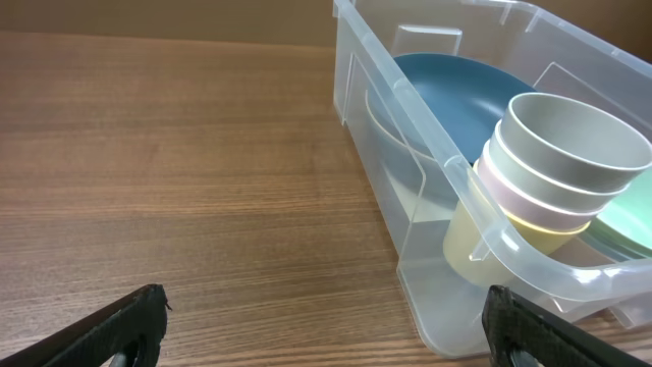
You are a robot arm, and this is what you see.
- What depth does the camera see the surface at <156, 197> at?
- about 0.30 m
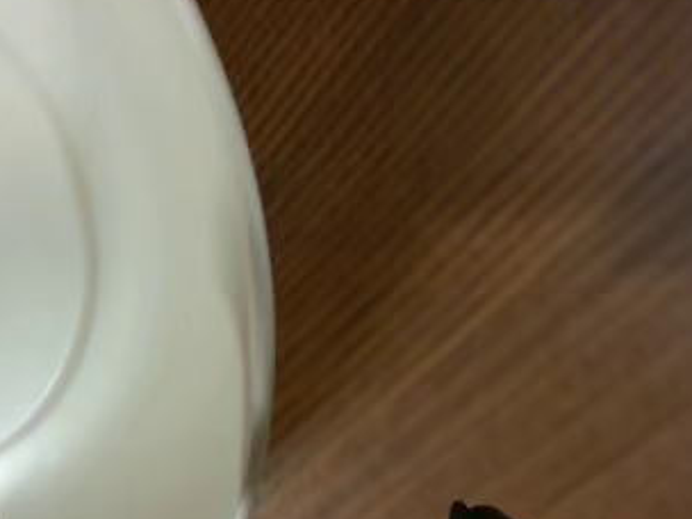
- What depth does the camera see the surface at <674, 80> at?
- about 0.13 m
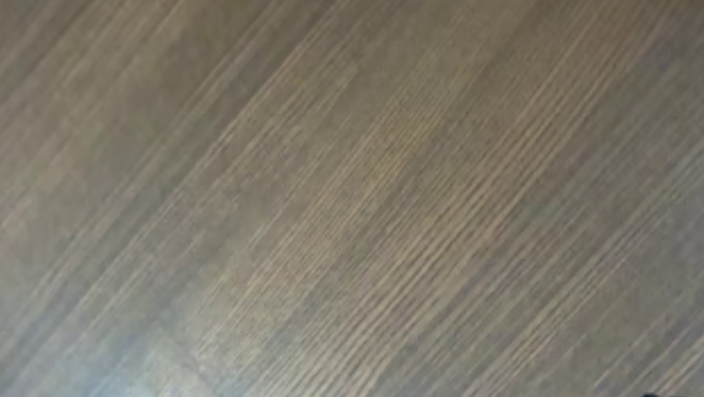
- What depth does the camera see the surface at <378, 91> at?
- about 0.36 m
